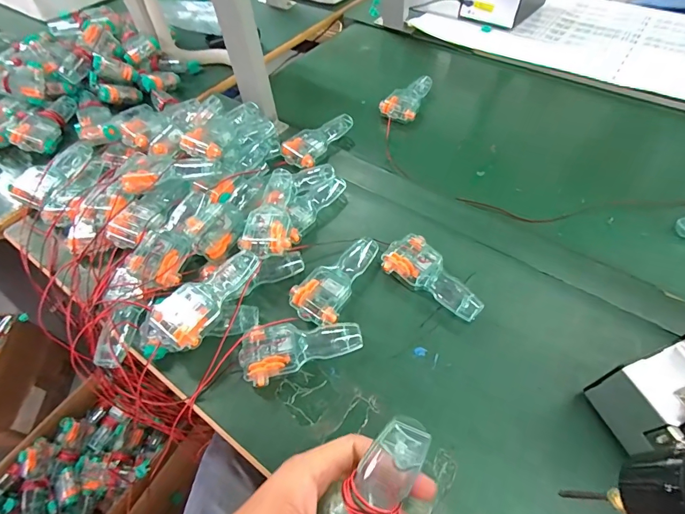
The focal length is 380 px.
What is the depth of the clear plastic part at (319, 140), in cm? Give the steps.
Edges: (285, 161), (353, 120)
True size ≈ 12.3 cm
Size in the image = sqrt((353 - 285)^2 + (161 - 120)^2) = 79 px
Depth = focal length * true size / size in the image = 380 * 12.3 / 79 = 59.2 cm
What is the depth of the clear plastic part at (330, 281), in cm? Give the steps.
Edges: (297, 313), (379, 247)
True size ≈ 12.4 cm
Size in the image = sqrt((379 - 297)^2 + (313 - 247)^2) = 105 px
Depth = focal length * true size / size in the image = 380 * 12.4 / 105 = 44.9 cm
